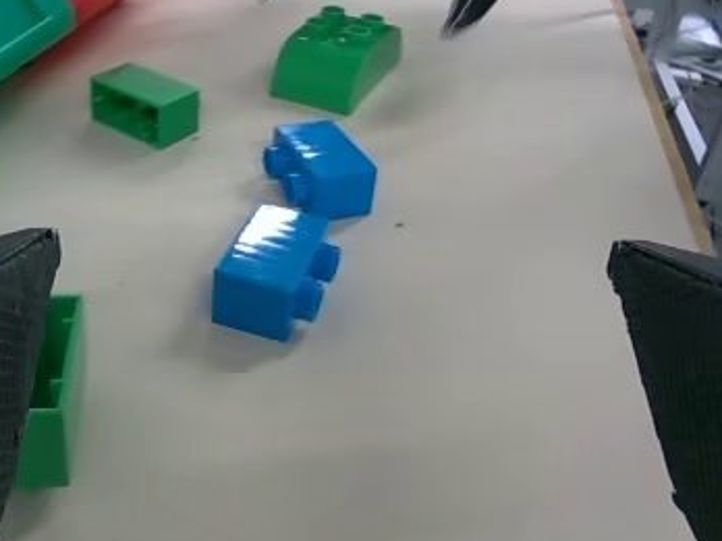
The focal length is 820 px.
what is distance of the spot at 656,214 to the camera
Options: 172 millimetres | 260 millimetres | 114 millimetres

260 millimetres

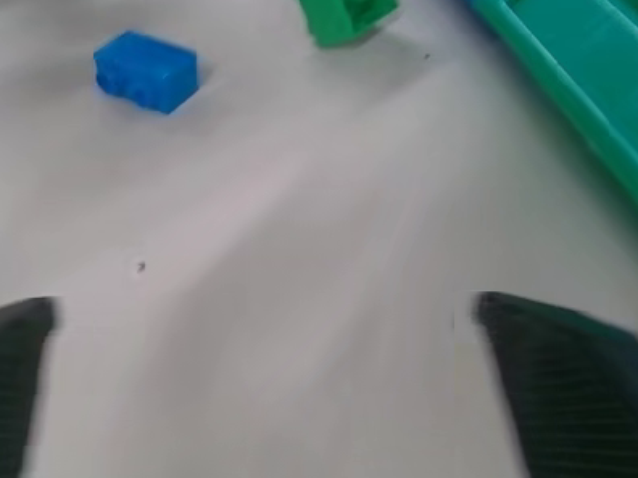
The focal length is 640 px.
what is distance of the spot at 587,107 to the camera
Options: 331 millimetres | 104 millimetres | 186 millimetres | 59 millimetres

186 millimetres

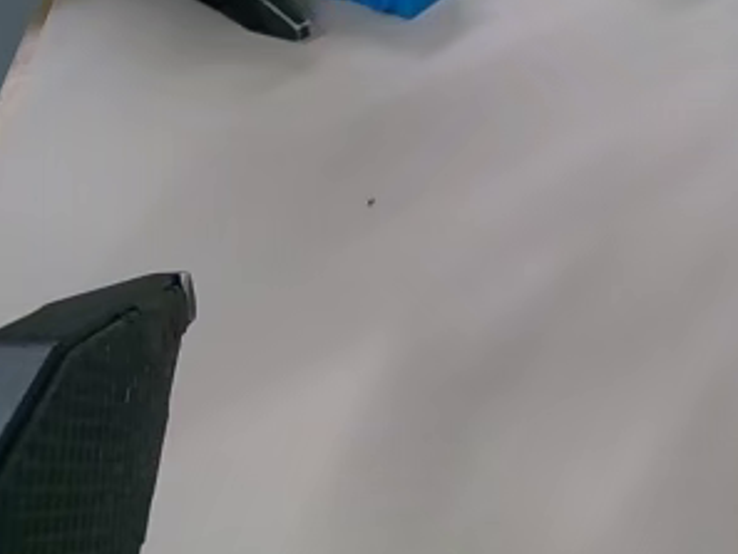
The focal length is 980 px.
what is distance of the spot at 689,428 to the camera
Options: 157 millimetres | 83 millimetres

157 millimetres

